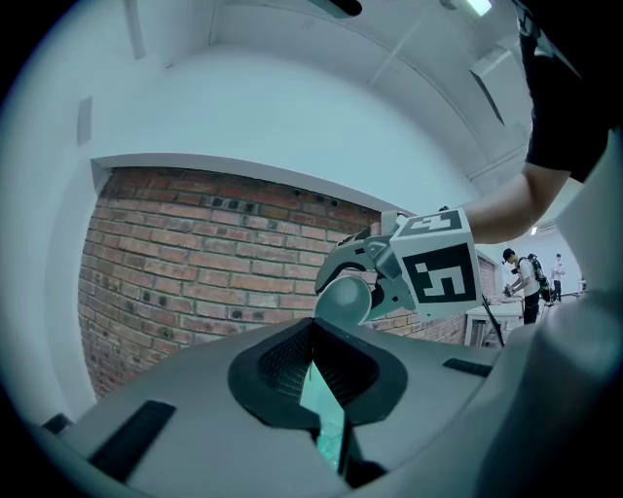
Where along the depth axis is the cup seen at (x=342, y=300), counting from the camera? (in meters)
About 0.181 m from the camera.

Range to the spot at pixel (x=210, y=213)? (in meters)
I'd estimate 0.499 m.

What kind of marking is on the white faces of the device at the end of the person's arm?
Black-and-white square fiducial markers

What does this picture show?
A fisheye view over a pale surface shows black gripper jaws in front, a person's arm with a marker-covered device holding a rounded pale object, and a brick wall behind.

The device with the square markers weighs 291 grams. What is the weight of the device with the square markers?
291 grams

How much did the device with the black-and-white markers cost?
Can't tell from the photo.

